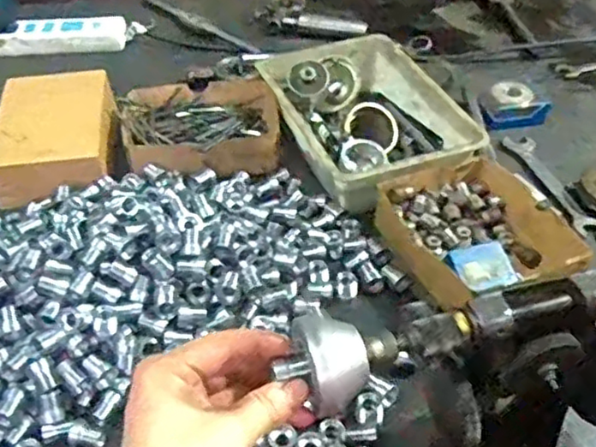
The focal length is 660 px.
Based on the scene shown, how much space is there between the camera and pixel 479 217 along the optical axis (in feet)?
2.150

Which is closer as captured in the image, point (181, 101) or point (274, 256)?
point (274, 256)

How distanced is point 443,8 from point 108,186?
24.49 inches

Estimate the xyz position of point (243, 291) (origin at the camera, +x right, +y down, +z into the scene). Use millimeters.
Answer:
(-45, 57, 544)

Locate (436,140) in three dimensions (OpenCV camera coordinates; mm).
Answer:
(157, -94, 756)

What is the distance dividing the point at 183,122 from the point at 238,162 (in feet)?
0.289

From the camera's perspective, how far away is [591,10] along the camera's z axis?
1.131 m

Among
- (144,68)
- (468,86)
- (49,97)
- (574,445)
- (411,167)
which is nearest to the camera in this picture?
(574,445)

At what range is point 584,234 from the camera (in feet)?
2.219

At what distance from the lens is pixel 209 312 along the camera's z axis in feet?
1.774

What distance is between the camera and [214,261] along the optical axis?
1.877 ft

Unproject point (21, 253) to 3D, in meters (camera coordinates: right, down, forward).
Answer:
(-0.236, 0.025, 0.553)

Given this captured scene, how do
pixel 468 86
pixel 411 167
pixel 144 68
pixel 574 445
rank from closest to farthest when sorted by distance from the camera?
pixel 574 445 < pixel 411 167 < pixel 468 86 < pixel 144 68

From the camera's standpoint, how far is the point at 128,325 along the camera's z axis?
52.6cm

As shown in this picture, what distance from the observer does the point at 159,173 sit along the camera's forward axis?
2.300 feet

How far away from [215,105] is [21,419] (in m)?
0.429

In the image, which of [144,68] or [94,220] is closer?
[94,220]

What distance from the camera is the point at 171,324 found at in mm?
524

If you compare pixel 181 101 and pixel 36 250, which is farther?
pixel 181 101

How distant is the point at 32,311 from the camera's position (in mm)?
523

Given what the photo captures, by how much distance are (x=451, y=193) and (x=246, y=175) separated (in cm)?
21.4

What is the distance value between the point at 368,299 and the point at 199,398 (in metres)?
0.303

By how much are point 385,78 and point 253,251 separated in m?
0.355
